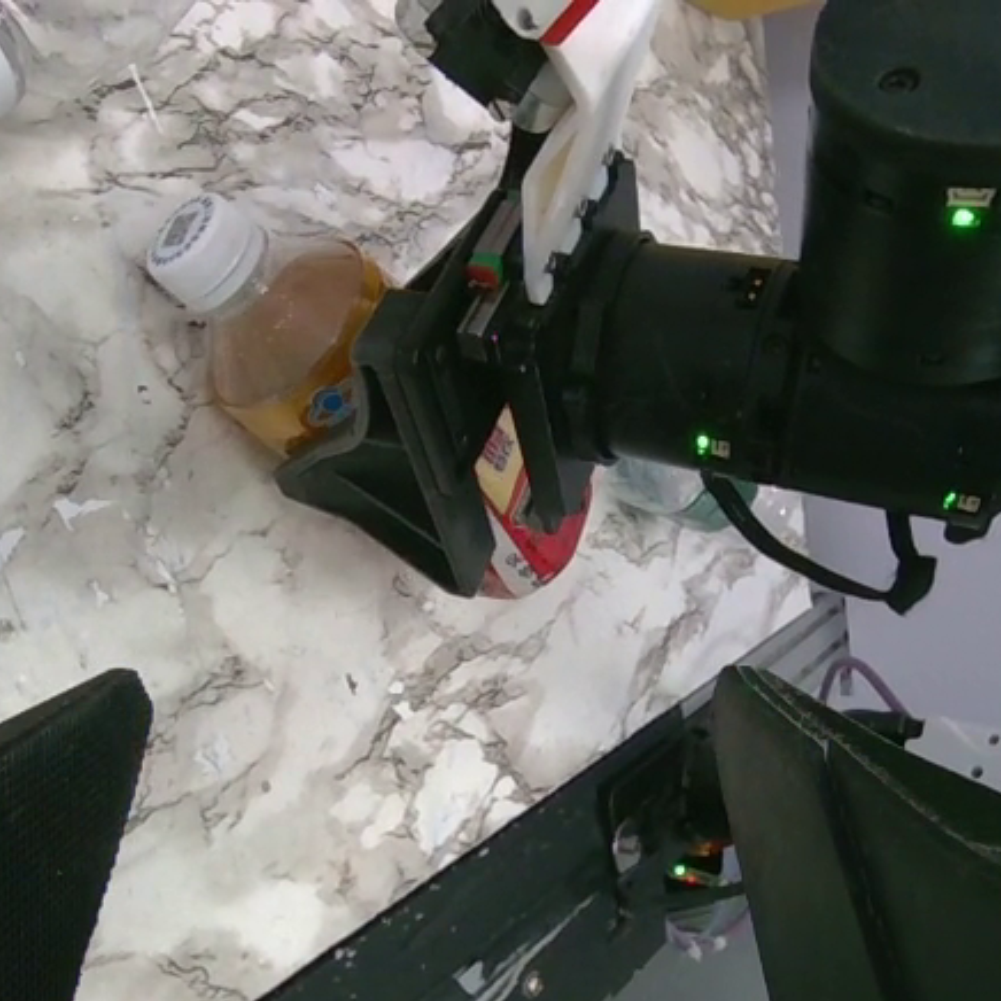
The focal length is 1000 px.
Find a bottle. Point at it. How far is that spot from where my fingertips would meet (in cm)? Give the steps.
Where the fingertips would meet: at (426, 687), depth ≈ 14.9 cm
Bottle: at (281, 292), depth ≈ 29.7 cm
Ahead = object depth - fingertip depth = 29.7 - 14.9 = 14.8 cm
Right of the fingertips ≈ -5.1 cm
Down from the fingertips ≈ -9.9 cm
Total distance = √(ahead² + right² + down²) = √(14.8² + (-5.1)² + (-9.9)²) = 18.5 cm
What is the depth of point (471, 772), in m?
0.441
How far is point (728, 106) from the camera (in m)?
0.678
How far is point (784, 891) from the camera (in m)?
0.119
